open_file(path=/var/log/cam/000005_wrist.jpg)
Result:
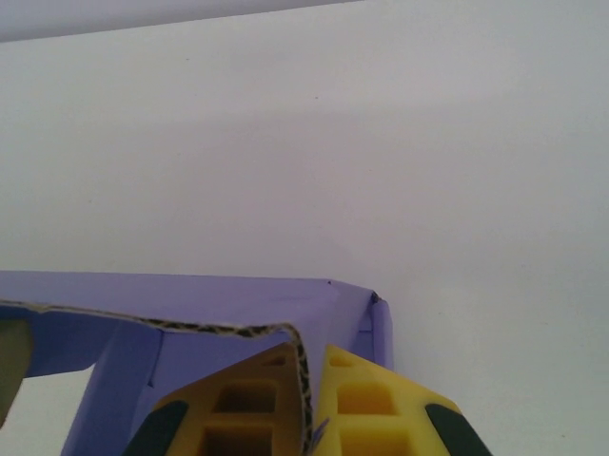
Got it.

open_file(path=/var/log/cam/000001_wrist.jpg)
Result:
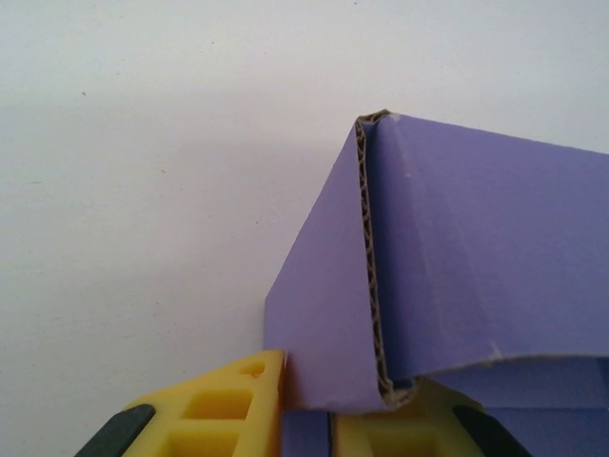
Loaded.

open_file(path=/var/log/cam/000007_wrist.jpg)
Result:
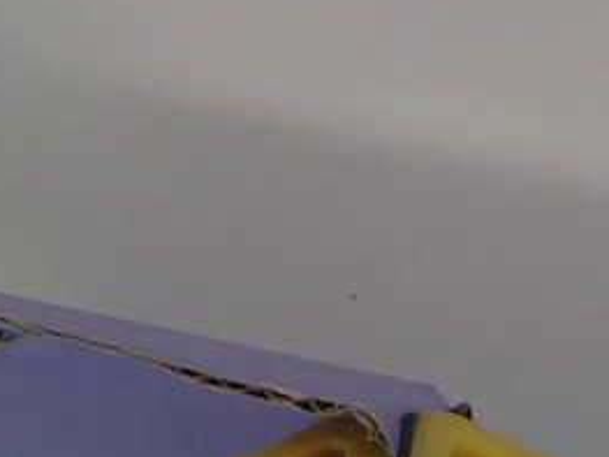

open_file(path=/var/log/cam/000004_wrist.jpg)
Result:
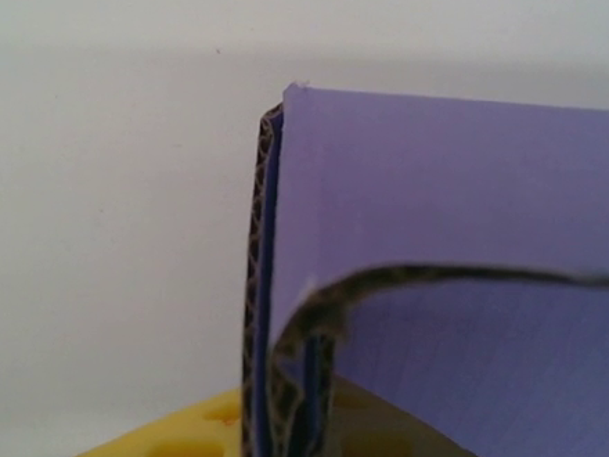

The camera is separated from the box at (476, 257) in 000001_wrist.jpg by 62 millimeters.
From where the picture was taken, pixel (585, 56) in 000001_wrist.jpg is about 309 millimeters away.
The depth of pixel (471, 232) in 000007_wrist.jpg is 242 millimeters.
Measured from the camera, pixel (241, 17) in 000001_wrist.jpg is 240 millimeters away.
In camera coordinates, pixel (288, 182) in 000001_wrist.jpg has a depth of 180 millimeters.
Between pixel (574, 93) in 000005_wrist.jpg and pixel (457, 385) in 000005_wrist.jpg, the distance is 218 millimeters.
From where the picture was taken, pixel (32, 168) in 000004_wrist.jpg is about 210 millimeters away.
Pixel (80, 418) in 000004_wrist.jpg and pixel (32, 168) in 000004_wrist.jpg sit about 99 millimeters from each other.
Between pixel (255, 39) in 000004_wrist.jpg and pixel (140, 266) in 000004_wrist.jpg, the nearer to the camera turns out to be pixel (140, 266) in 000004_wrist.jpg.
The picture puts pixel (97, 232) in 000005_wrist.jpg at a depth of 275 millimeters.
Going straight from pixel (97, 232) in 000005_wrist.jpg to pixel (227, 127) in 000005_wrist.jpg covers 126 millimeters.
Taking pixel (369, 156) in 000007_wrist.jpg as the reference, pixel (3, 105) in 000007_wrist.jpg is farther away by 56 millimeters.
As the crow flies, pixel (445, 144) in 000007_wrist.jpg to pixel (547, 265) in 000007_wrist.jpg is 49 millimeters.
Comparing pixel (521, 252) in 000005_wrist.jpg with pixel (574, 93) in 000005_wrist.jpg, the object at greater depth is pixel (574, 93) in 000005_wrist.jpg.
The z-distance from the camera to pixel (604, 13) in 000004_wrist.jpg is 302 millimeters.
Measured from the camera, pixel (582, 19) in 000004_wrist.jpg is 297 millimeters away.
